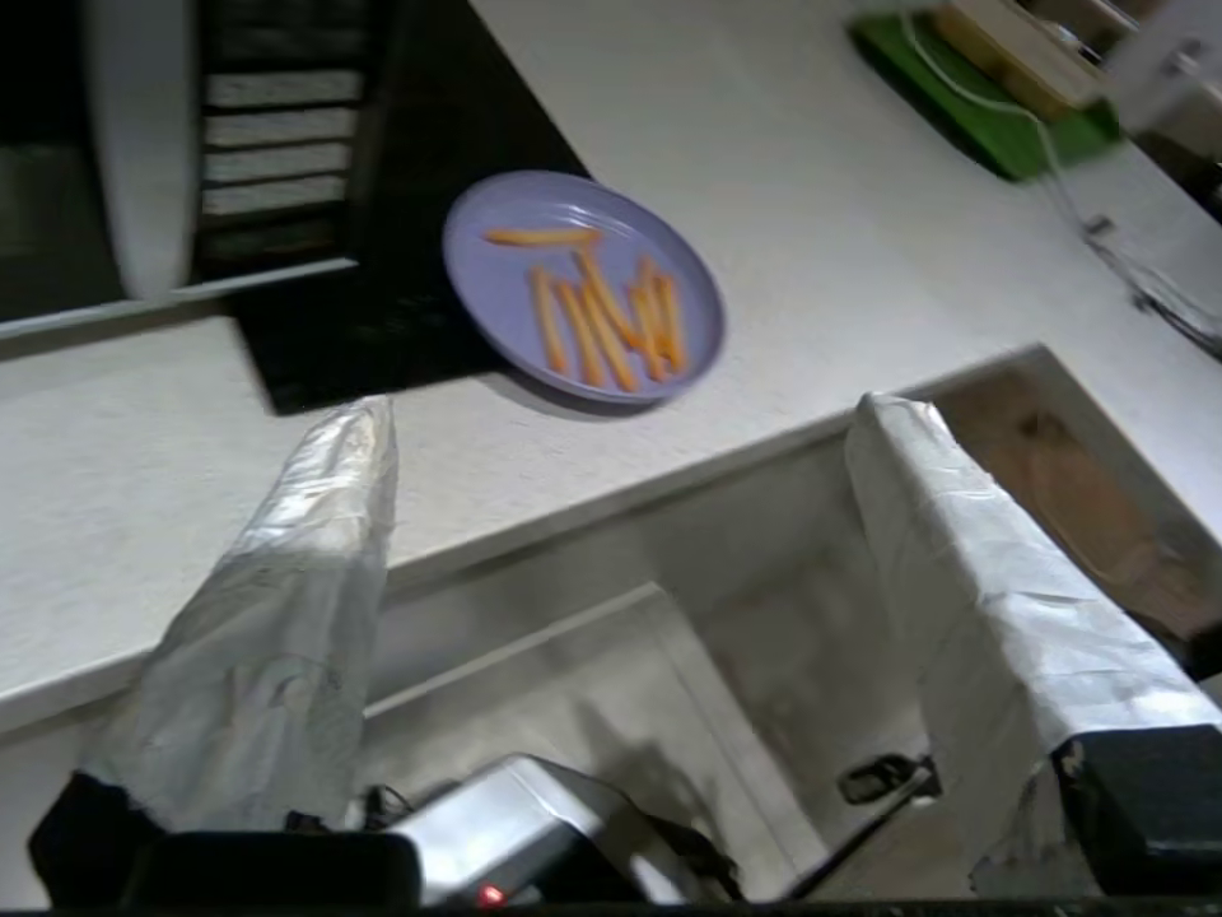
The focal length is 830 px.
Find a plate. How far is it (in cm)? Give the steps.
Location: (498, 280)
Opposite edges: (447, 215), (714, 361)
Apparent size = √((714 − 447)² + (361 − 215)²) = 304 px
Real size ≈ 19.6 cm
Depth = focal length × real size / apparent size = 830 × 19.6 / 304 = 53.5 cm
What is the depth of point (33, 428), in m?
0.38
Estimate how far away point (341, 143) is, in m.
0.41
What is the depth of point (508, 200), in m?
0.55
